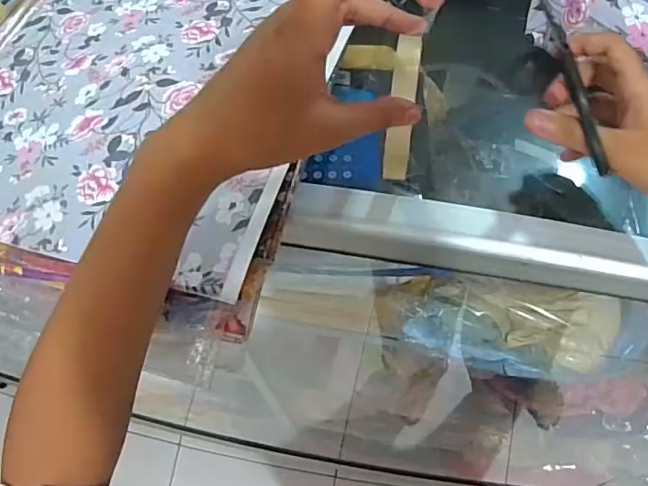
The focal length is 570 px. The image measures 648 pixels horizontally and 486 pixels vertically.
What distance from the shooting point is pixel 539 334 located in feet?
1.47

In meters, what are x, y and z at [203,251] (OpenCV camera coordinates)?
(-0.066, 0.004, 0.302)

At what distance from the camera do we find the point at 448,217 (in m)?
0.34

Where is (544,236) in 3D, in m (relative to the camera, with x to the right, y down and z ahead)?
(0.133, -0.005, 0.325)

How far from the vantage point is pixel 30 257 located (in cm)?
32.0

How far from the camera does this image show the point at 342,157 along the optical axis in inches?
16.98

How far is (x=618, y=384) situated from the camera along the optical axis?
2.235 ft

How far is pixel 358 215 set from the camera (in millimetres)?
345

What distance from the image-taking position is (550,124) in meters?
0.28

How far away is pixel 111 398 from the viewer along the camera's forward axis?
0.26m

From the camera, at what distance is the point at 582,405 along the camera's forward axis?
0.65 meters
